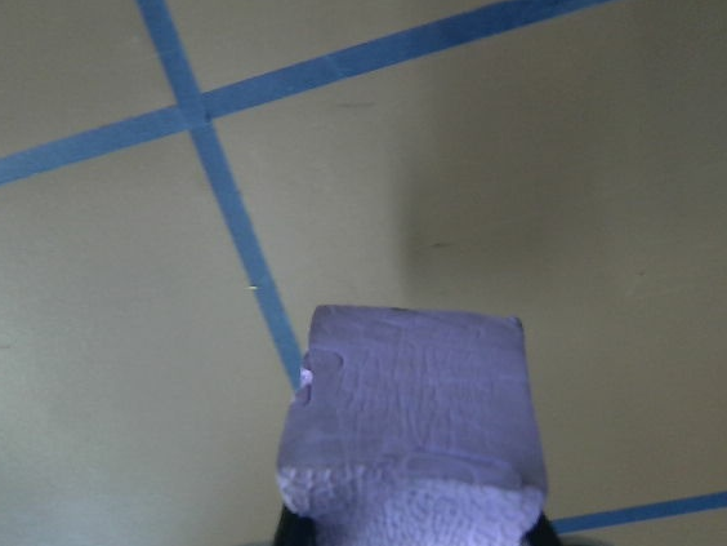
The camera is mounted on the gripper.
The distance from the camera to the block seen at 415,448 comes out to 12.3 centimetres.
The distance from the camera to the point at 76,265 is 24.3 centimetres.
The camera is separated from the point at 567,532 by 28.6 centimetres.
